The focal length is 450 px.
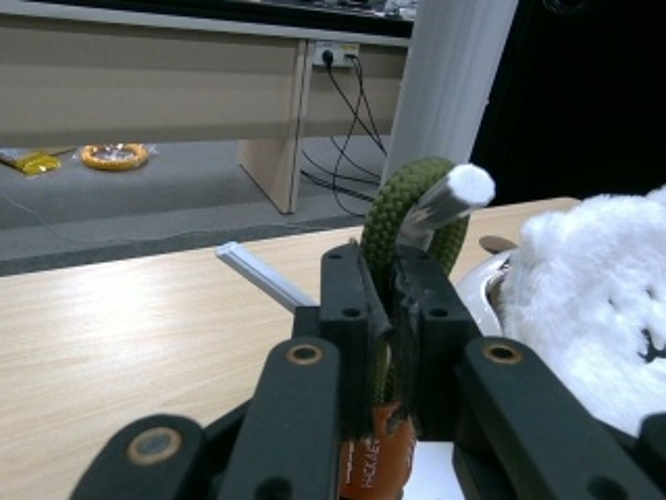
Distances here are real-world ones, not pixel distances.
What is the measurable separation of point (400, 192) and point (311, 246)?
14.29 inches

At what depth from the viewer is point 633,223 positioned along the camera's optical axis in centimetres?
23.1

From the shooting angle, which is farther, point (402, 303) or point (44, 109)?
point (44, 109)

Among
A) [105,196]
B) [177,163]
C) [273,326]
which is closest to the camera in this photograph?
[273,326]

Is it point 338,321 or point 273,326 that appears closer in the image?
point 338,321

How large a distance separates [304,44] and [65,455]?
1483 millimetres

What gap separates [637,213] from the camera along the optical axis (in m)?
0.234

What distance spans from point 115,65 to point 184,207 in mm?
652

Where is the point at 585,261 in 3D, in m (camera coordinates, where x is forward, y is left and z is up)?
(0.215, -0.122, -0.006)

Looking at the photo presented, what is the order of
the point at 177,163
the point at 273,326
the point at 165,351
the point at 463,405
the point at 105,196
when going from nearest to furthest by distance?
the point at 463,405 → the point at 165,351 → the point at 273,326 → the point at 105,196 → the point at 177,163

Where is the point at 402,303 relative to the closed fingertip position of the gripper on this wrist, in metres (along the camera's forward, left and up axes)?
(-0.024, -0.003, -0.003)

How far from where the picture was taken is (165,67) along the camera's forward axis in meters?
1.380

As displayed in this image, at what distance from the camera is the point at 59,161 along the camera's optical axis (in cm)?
203.3

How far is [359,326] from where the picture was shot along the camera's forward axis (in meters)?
0.079

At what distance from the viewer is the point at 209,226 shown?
1.761 meters

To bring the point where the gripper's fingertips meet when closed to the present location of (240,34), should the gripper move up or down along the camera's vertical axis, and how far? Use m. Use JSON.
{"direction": "up", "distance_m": 0.683}

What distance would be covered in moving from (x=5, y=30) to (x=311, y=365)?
58.94 inches

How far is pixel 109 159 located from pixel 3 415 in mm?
2027

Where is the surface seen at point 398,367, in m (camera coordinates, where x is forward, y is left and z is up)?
(0.090, -0.013, -0.024)

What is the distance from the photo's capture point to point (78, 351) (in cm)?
30.7

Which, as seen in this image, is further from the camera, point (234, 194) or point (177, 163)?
point (177, 163)

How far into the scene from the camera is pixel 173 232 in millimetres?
1688

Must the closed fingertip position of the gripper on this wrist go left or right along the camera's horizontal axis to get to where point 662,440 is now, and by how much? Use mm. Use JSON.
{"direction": "right", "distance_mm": 29}

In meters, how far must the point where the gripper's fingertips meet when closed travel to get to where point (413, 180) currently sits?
0.027

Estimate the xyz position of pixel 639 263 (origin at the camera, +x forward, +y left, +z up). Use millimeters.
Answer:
(234, -162, -7)

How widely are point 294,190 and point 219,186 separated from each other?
1.389 feet

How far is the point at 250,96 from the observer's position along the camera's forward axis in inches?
61.01
